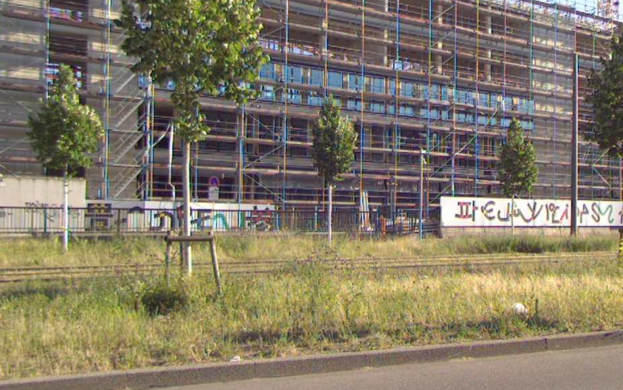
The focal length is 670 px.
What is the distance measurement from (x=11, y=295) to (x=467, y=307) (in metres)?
6.71

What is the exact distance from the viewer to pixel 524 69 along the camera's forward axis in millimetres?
60401

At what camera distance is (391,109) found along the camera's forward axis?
5321cm

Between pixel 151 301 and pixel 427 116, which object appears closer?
pixel 151 301

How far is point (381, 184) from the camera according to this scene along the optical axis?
5077 cm

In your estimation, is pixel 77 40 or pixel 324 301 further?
pixel 77 40

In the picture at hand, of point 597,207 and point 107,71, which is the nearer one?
point 107,71

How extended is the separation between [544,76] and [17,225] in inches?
1879

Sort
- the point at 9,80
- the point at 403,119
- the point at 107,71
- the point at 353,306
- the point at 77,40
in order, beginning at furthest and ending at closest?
the point at 403,119 → the point at 77,40 → the point at 107,71 → the point at 9,80 → the point at 353,306

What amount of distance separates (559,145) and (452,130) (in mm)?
13190

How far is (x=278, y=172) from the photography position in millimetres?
48674

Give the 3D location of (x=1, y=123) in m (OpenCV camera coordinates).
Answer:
(-17.88, -4.00, 41.41)

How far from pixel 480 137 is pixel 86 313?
171 ft

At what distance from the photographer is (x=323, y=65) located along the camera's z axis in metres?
50.6

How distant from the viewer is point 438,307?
323 inches

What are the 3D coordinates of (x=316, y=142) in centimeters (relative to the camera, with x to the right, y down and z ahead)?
(28, -205, 2739)

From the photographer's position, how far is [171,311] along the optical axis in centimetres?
871

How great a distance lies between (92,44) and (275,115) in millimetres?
12379

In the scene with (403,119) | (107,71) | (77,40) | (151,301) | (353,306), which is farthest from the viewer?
(403,119)

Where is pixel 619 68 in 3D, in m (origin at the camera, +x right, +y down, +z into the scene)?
(6.53, -2.57, 13.42)

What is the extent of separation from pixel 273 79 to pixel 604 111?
115 feet

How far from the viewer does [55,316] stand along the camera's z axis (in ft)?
26.2

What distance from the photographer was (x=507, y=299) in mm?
8419
